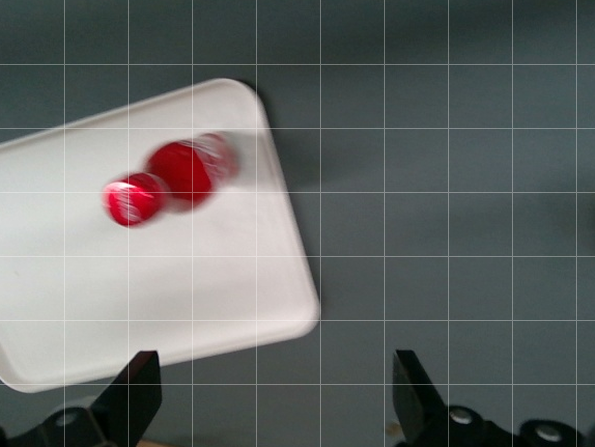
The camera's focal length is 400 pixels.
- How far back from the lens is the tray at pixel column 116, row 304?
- Maybe 42.9 centimetres.
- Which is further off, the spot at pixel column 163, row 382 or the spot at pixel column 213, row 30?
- I'd go with the spot at pixel column 163, row 382.
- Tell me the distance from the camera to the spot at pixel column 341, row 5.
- The camera is 34.4 centimetres from the spot at pixel column 341, row 5.
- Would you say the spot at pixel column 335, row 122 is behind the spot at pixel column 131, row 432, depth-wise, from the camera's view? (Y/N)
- Y.
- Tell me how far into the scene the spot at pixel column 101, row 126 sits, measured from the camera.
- Approximately 37.8 centimetres.
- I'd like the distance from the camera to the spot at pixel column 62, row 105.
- Roughly 37.4 centimetres from the viewpoint.
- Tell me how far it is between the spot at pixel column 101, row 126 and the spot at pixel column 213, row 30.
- They're about 13.9 centimetres apart.
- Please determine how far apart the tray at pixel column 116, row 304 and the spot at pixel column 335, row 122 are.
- Estimated: 29.8 centimetres.
